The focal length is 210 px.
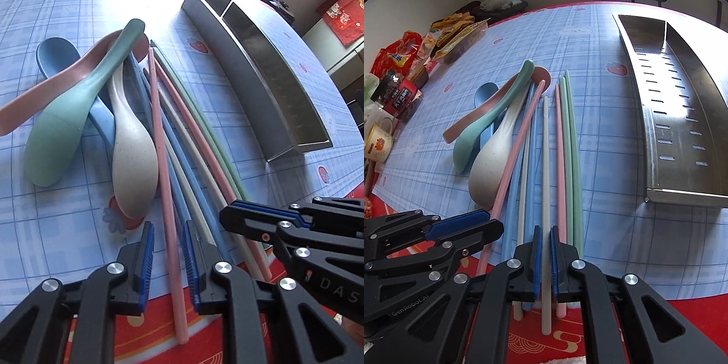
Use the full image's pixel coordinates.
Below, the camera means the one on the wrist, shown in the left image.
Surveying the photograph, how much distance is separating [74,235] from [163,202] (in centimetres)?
5.8

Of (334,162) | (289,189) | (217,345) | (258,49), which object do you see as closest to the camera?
(217,345)

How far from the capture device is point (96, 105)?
0.398ft

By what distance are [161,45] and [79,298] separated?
0.229 metres

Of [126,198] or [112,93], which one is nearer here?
[126,198]

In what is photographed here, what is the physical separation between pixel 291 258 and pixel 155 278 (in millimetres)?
81

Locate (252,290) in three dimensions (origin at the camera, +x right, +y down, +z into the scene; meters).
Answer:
(0.025, 0.038, 0.065)

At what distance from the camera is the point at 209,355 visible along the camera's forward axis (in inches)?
4.59

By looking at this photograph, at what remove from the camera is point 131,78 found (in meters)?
0.156

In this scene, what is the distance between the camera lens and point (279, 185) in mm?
193

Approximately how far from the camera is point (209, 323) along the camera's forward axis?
0.126 meters

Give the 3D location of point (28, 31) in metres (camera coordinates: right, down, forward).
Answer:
(-0.155, -0.155, 0.131)

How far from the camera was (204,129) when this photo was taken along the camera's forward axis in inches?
6.53

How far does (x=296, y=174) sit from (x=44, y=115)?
0.238m

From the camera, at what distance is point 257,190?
178 millimetres

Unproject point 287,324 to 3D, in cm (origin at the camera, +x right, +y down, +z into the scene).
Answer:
(3.4, 4.5, 4.9)

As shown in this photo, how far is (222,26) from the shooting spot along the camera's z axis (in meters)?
0.188

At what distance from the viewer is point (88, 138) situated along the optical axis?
0.131m

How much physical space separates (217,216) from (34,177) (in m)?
0.127

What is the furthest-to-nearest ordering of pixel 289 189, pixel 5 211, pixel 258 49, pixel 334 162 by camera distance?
pixel 334 162 → pixel 258 49 → pixel 289 189 → pixel 5 211

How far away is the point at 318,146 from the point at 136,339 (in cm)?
22.8

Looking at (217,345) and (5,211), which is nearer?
(5,211)

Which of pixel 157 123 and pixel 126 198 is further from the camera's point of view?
pixel 157 123
